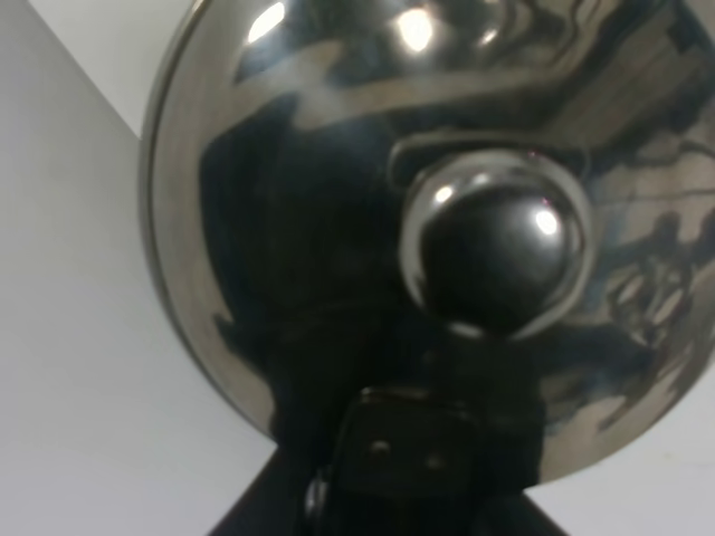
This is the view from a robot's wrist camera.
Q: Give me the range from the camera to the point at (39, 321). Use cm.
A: 32.0 centimeters.
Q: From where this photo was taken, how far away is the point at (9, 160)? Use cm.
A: 31.9 centimeters.
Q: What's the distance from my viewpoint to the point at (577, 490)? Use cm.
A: 29.8 centimeters.
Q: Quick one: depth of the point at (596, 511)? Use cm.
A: 30.1 centimeters.
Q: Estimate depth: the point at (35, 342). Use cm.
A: 31.9 centimeters.
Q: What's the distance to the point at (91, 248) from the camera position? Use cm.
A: 32.6 centimeters.
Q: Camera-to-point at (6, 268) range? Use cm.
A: 31.5 centimeters.
